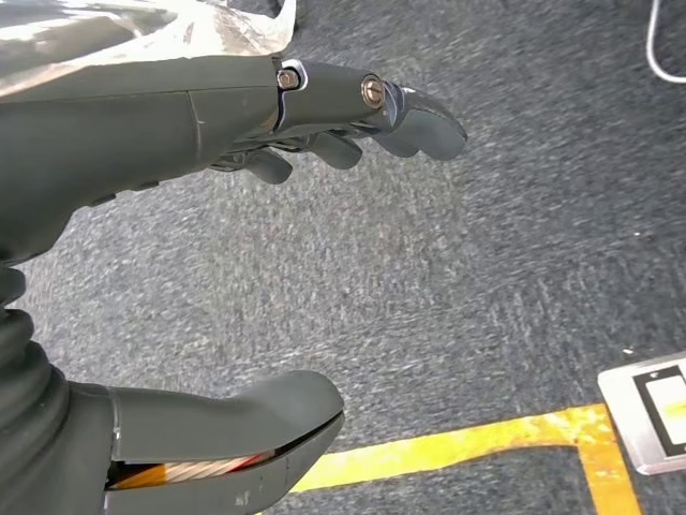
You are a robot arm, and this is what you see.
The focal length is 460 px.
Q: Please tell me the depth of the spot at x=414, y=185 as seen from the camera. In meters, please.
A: 0.754 m, roughly.
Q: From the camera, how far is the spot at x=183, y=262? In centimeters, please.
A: It's about 86.6 cm away.
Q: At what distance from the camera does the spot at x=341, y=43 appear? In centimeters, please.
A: About 95.9 cm from the camera.
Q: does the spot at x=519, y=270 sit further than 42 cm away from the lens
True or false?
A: True
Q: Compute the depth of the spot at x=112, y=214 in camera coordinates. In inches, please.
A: Approximately 39.5 in.
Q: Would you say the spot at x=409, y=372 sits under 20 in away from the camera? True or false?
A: False
